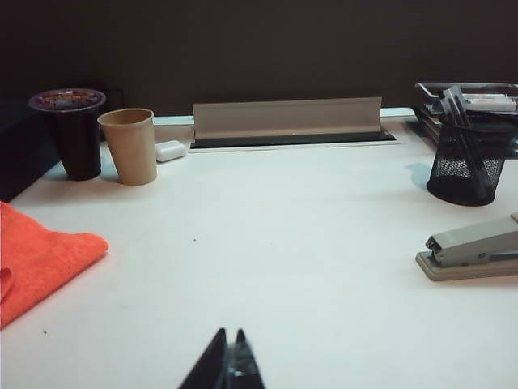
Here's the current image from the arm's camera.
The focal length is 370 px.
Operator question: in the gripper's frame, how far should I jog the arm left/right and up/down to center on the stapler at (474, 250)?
Go 8.0 in right and 5.3 in down.

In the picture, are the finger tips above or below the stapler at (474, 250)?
In the picture, the finger tips are below the stapler at (474, 250).

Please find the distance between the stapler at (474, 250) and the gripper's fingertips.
12.8 in in a straight line.

